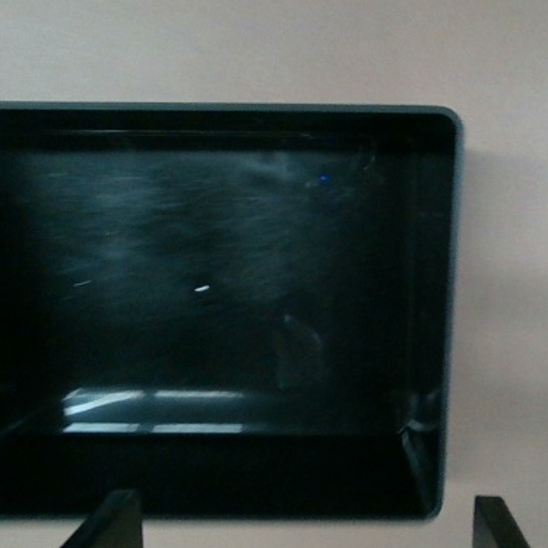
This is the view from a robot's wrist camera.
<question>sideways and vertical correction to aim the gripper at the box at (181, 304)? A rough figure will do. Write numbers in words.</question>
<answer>eleven centimetres left; three centimetres up</answer>
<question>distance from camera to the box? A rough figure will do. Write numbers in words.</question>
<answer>forty-one centimetres</answer>
